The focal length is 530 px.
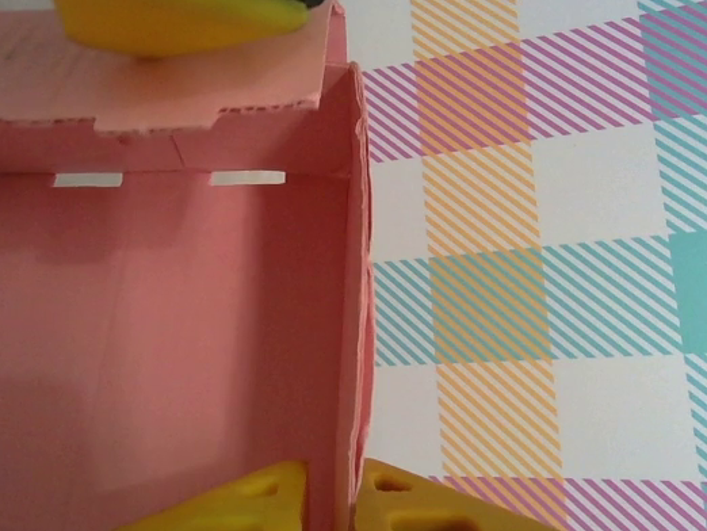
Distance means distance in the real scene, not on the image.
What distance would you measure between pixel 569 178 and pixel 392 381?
0.210 meters

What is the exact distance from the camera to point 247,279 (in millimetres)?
128

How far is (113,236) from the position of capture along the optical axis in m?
0.134

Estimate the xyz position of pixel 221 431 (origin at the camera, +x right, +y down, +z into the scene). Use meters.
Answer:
(-0.031, 0.038, 0.120)

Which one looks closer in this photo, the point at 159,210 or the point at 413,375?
the point at 159,210

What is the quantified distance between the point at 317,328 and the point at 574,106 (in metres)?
0.383

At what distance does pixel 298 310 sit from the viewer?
0.125 m

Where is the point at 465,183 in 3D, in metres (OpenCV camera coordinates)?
(0.090, -0.066, 0.442)

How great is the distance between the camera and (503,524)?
67 mm

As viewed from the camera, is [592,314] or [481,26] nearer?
[592,314]

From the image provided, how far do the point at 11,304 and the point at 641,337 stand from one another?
0.394m

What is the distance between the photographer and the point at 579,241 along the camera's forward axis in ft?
1.354

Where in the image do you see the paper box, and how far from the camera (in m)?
[136, 340], 0.127 m

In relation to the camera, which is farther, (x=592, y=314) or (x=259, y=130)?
(x=592, y=314)

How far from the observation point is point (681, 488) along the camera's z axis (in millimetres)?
367

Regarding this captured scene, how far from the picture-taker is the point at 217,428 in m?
0.120

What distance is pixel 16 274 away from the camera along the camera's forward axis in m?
0.133

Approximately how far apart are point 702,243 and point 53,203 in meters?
0.413
